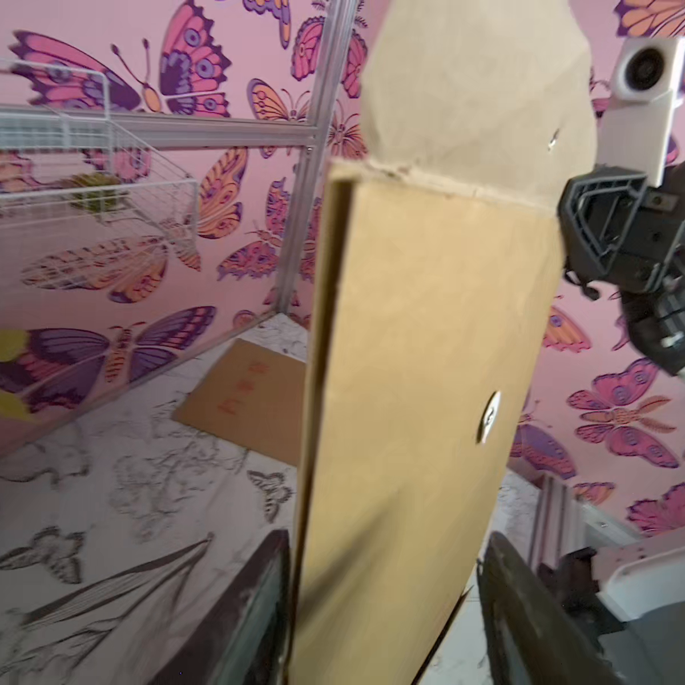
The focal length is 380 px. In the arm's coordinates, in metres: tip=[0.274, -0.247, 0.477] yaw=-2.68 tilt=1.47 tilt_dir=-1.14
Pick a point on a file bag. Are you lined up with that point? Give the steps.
File bag: at (422, 355)
Going straight down, the gripper lands at: (373, 582)
Gap right in the image ≈ -0.006 m (as if seen from straight overhead; perspective puts the point's pixel right of the landing spot)
Gap up in the image ≈ 0.017 m
Image right, in the arm's axes = (cos(yaw), sin(yaw)) = (cos(-2.68), sin(-2.68)) = (-0.895, -0.445)
Image up, in the arm's axes = (-sin(yaw), cos(yaw)) = (0.445, -0.895)
Move = gap right × image right + gap up × image up = -0.006 × (-0.895, -0.445) + 0.017 × (0.445, -0.895) = (0.013, -0.013) m
Target = tip + move = (0.274, -0.247) + (0.013, -0.013) = (0.287, -0.260) m
Length of the move = √(0.013² + (-0.013)²) = 0.018 m
Lined up (within 0.02 m)? 0.018 < 0.02, so yes
